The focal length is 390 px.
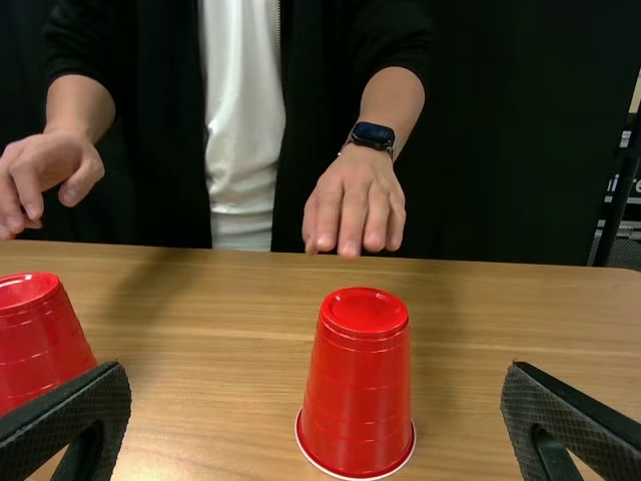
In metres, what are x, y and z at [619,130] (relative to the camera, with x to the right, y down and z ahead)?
(0.702, -0.257, 0.884)

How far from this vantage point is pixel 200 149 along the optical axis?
0.624 metres

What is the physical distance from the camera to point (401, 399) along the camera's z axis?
0.892ft

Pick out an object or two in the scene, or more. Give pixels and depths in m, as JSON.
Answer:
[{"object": "open black jacket", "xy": [322, 91], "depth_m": 0.595}]

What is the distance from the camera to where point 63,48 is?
20.60 inches

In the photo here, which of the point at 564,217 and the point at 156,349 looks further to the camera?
the point at 564,217

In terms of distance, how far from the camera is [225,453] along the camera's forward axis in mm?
296

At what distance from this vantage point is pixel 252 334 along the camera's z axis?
1.446 feet

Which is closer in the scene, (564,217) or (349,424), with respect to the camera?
(349,424)

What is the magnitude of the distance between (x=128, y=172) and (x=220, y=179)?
165 mm

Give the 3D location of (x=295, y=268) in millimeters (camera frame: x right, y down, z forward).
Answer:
(-28, 40, 602)

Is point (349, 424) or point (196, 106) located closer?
point (349, 424)

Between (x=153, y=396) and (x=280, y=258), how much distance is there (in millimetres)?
320

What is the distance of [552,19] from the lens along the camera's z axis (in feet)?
2.592

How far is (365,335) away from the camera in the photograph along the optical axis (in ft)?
0.806

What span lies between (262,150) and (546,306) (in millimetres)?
468

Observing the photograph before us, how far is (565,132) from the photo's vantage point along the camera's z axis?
0.872 metres

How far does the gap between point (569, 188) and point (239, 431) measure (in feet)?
3.121
